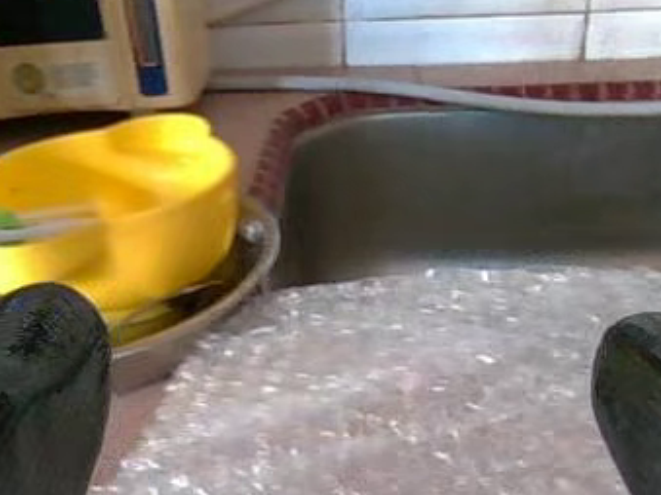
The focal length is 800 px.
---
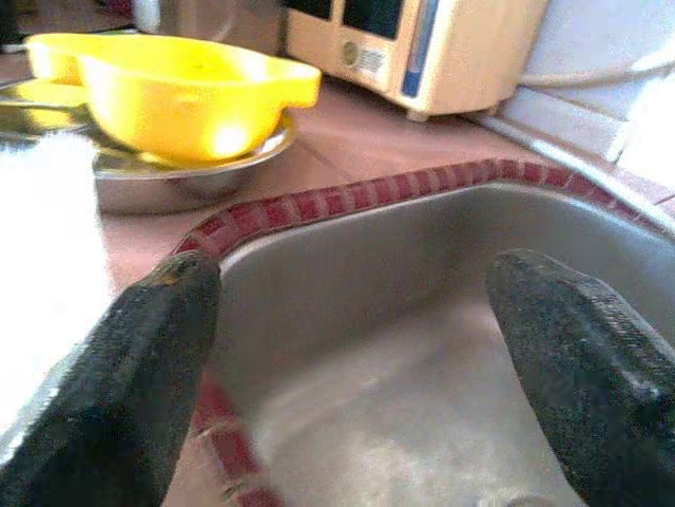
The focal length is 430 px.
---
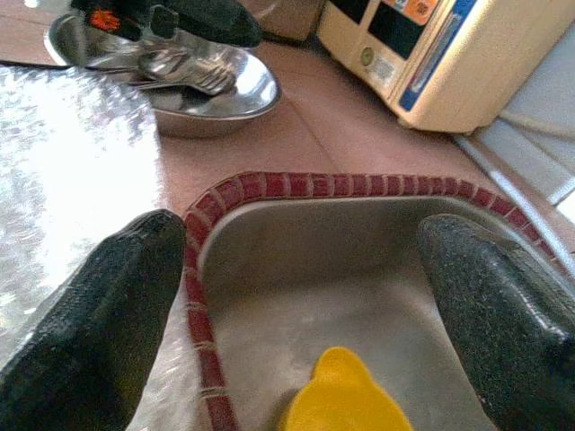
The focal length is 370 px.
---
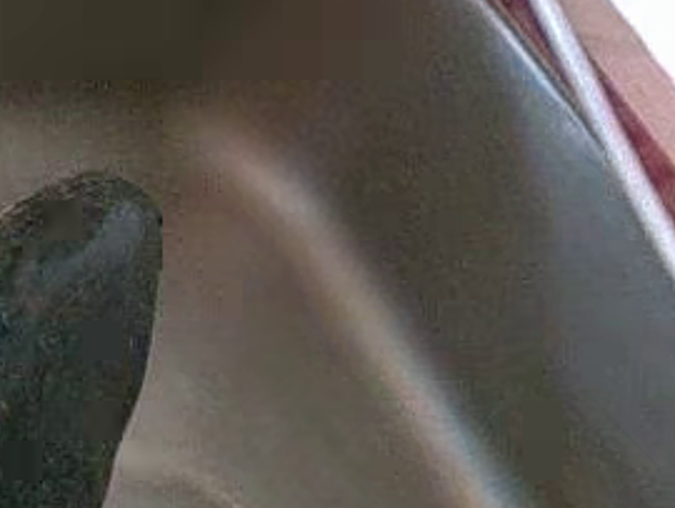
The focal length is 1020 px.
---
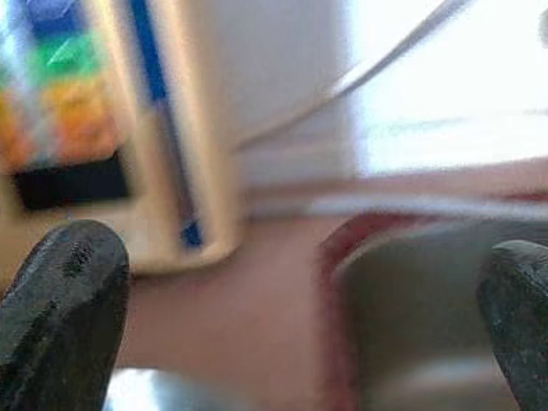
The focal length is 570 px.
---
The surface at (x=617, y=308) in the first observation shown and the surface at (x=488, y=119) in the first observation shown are 13.5 inches apart.
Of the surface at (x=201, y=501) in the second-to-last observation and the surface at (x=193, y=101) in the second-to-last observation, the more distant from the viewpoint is the surface at (x=193, y=101) in the second-to-last observation.
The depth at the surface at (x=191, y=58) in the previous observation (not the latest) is 16.2 inches.
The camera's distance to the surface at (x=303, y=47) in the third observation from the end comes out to 18.8 inches.
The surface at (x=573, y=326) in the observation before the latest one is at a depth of 14.9 inches.
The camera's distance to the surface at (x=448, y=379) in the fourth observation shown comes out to 16.6 inches.
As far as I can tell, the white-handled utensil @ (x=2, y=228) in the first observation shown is 9.8 inches from the camera.
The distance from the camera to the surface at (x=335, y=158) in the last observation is 18.9 inches.
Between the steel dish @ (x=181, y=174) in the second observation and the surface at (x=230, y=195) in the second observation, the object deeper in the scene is the surface at (x=230, y=195) in the second observation.
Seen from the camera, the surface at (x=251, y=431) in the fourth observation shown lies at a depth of 15.7 inches.
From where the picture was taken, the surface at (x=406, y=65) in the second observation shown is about 13.4 inches away.
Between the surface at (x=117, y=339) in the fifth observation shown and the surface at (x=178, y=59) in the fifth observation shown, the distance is 8.9 inches.
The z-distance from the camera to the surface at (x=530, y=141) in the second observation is 14.6 inches.
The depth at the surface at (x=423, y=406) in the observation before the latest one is 16.8 inches.
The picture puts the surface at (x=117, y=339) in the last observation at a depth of 3.6 inches.
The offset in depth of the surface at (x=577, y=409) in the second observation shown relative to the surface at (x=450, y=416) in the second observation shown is -10.3 inches.
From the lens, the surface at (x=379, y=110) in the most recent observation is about 18.4 inches away.
